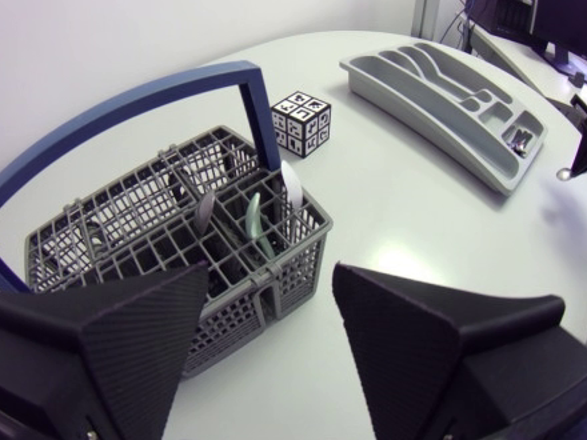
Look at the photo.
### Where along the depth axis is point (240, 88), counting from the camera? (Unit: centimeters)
Estimated at 16.9 cm.

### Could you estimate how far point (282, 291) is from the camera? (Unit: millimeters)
225 mm.

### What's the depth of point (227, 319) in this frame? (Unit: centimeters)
Estimated at 20.3 cm.

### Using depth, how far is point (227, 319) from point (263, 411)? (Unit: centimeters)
Best guess: 10.3 cm.

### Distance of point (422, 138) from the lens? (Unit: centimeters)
Its depth is about 43.8 cm.

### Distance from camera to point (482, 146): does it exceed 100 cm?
No

